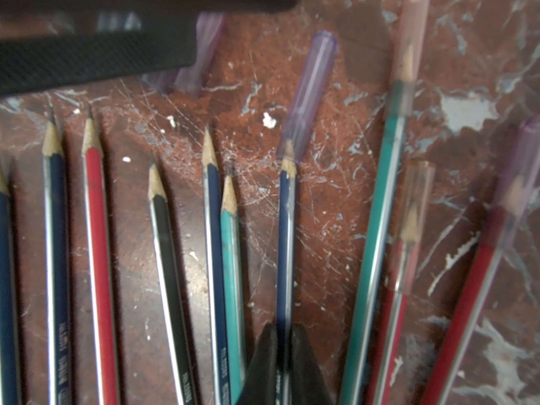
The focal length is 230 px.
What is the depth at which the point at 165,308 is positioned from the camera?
9.7 centimetres

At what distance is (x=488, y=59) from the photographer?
8.4cm

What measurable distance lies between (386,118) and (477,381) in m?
0.106

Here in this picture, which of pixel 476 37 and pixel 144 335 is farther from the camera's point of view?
pixel 144 335

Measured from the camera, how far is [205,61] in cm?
9.6

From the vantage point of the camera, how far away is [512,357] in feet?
0.281

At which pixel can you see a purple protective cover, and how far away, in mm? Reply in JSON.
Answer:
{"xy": [307, 95], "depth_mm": 93}

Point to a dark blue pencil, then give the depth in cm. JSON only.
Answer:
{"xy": [286, 245], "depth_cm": 9.3}

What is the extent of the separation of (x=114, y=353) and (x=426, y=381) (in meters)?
0.134

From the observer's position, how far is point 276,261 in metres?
0.097

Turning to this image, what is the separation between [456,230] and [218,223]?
0.317ft

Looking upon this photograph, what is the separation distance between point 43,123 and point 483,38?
189mm

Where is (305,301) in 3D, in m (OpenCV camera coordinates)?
(0.015, 0.039, 0.096)

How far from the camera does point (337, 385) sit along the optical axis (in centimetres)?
9.5

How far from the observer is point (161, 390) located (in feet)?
0.346

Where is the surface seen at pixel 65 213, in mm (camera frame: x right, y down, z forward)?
(-91, 5, 107)

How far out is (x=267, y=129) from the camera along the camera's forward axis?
0.315 feet
